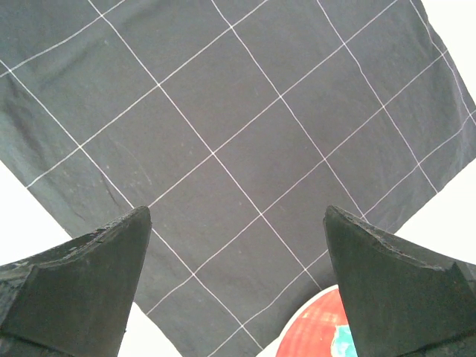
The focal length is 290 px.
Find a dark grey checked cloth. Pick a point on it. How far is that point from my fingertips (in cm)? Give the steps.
Where the fingertips would meet: pixel (236, 211), depth ~ 14.9 cm
Dark grey checked cloth: pixel (236, 117), depth ~ 30.8 cm
Forward = object depth - fingertip depth = 30.8 - 14.9 = 15.9 cm
Right of the fingertips ~ -0.2 cm
Down from the fingertips ~ -8.2 cm
Distance = sqrt(forward**2 + right**2 + down**2) = sqrt(15.9**2 + (-0.2)**2 + (-8.2)**2) = 17.9 cm
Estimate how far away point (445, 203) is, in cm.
37.5
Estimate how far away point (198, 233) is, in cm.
31.1
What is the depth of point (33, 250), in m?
0.28
